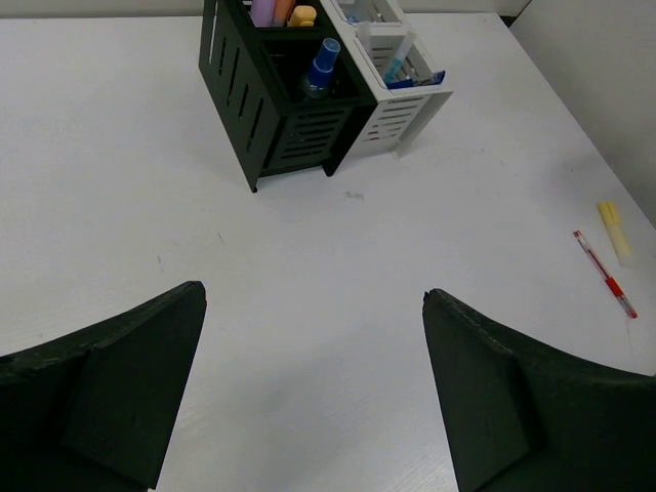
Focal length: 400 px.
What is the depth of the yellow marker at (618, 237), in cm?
66.3
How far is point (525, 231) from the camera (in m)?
0.588
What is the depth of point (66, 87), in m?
0.424
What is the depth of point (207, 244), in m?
0.410
